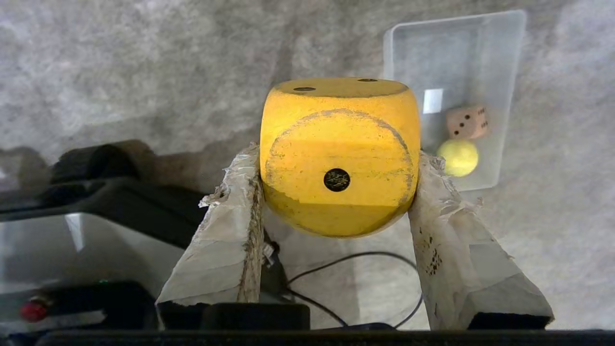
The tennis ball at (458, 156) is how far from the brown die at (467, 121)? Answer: 0.060 meters
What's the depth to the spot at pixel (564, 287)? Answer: 0.730 meters
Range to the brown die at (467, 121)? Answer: 0.493 meters
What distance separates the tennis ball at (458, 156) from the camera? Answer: 0.516 meters
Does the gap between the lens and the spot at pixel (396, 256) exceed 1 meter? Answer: no
